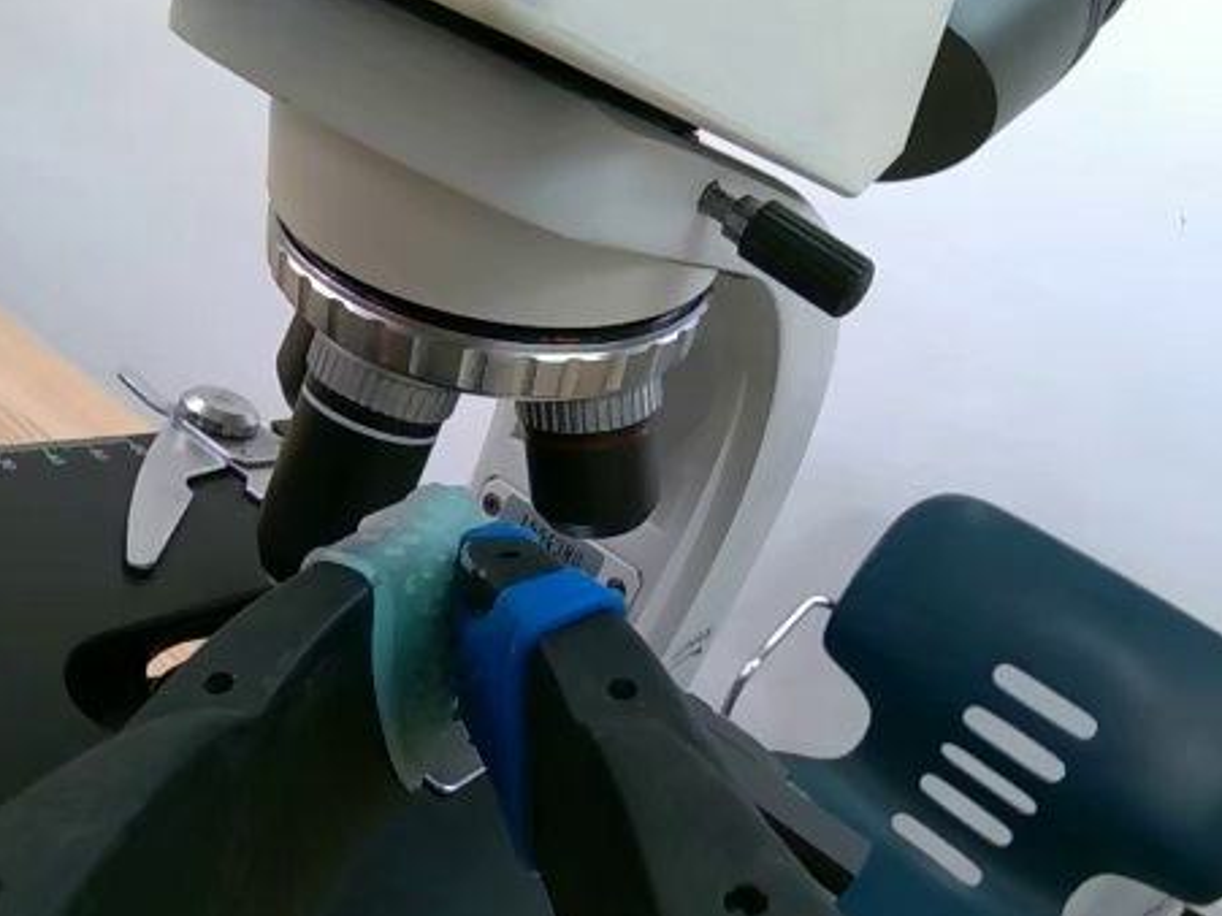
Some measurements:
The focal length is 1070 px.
Between the black objective lenses and the revolving nosepiece, which is at greater depth?
[A] the revolving nosepiece
[B] the black objective lenses
-> [B] the black objective lenses
Estimate the camera's range to the dark blue chair.
[A] 106cm
[B] 64cm
[C] 38cm
[D] 175cm
-> [A] 106cm
How far should the jaws open to grab the black objective lenses?
[A] 2cm
[B] 1cm
-> [A] 2cm
Any idea how far the dark blue chair at pixel (1052,738) is from the black objective lenses at pixel (597,462)?
[A] 104cm
[B] 52cm
-> [A] 104cm
